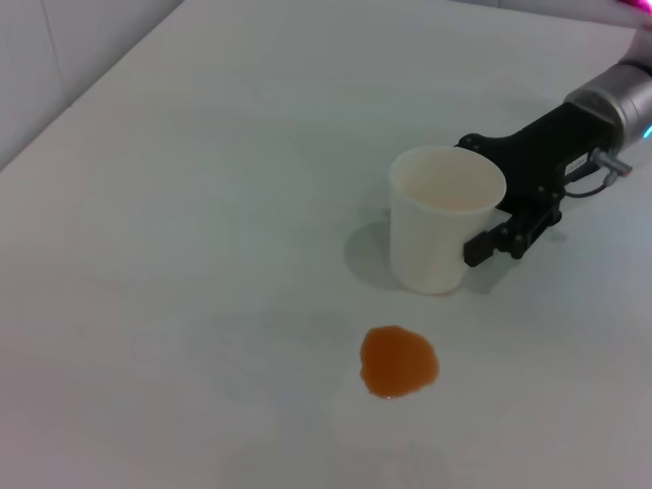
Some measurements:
depth from camera for the paper cup near [443, 218]
Use cm. The camera is separated from the paper cup near [443, 218] by 37.4 cm.
depth from camera for point [388, 203]
Use cm. The camera is separated from point [388, 203] by 49.7 cm.
depth from camera for point [231, 312]
Use cm. The camera is separated from point [231, 312] by 40.3 cm.
depth from camera for point [523, 413]
Use cm. The camera is separated from point [523, 413] by 36.5 cm.
depth from camera for point [125, 356]
Use cm. The camera is separated from point [125, 356] by 37.3 cm.
depth from camera for point [70, 315]
Use cm. The camera is separated from point [70, 315] by 39.3 cm.
